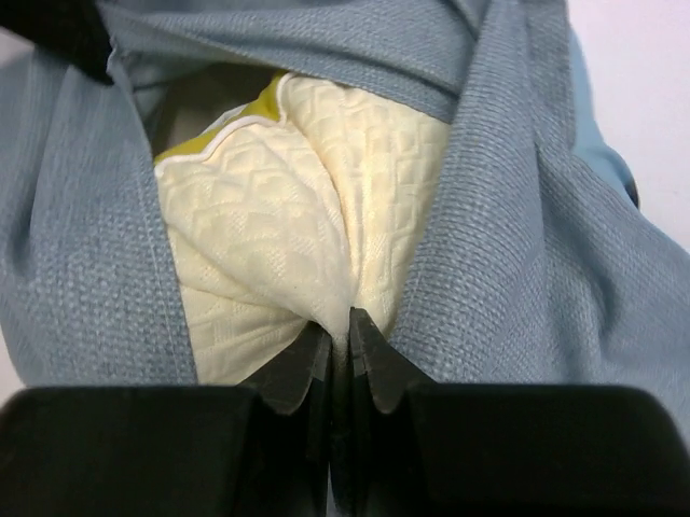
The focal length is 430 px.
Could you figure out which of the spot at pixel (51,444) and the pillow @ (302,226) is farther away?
The pillow @ (302,226)
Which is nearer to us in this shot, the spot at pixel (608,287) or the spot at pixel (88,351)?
The spot at pixel (88,351)
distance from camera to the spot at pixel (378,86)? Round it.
18 centimeters
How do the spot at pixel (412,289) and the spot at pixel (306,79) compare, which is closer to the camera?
The spot at pixel (412,289)
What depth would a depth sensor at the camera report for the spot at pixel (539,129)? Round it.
20 centimeters
